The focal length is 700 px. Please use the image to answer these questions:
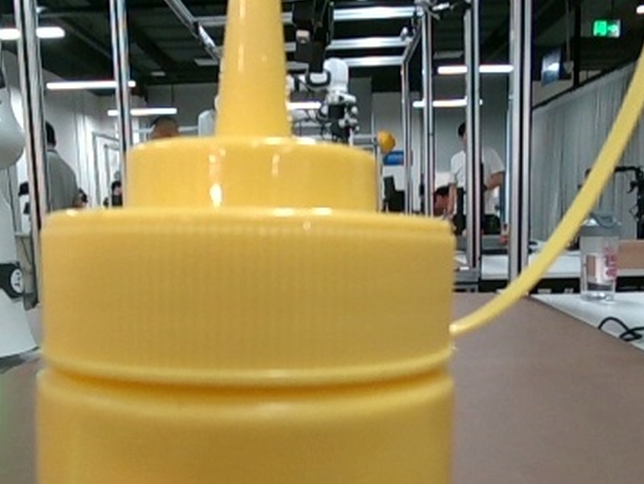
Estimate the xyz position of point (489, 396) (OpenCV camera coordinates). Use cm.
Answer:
(19.1, 17.6, 78.4)

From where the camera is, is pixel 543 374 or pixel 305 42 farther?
pixel 305 42

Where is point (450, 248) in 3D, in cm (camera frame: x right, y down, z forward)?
(1.7, 0.1, 9.2)

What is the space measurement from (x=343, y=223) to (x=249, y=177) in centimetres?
1.5

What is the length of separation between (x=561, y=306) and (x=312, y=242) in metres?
1.52

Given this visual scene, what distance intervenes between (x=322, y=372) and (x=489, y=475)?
517 millimetres

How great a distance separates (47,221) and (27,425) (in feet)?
2.34

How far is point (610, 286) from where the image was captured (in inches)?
63.11

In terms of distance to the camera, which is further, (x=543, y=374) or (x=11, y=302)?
(x=11, y=302)

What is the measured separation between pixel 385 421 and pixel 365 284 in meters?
0.02

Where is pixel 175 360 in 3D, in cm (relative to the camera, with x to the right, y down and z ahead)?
(-1.6, 1.3, 7.5)

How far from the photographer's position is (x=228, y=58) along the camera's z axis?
103mm

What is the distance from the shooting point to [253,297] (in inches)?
2.94

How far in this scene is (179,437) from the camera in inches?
2.91

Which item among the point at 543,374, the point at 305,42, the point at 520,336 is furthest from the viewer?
the point at 520,336

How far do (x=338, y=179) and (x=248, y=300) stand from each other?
0.02 metres

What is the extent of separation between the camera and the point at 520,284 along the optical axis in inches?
11.50

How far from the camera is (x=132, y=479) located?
0.07 meters

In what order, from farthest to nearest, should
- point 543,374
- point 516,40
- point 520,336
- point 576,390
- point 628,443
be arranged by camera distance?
point 516,40 > point 520,336 > point 543,374 > point 576,390 > point 628,443

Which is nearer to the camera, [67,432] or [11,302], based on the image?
[67,432]

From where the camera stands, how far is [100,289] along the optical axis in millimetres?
78

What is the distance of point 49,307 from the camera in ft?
0.28

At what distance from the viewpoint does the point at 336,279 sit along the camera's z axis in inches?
3.04
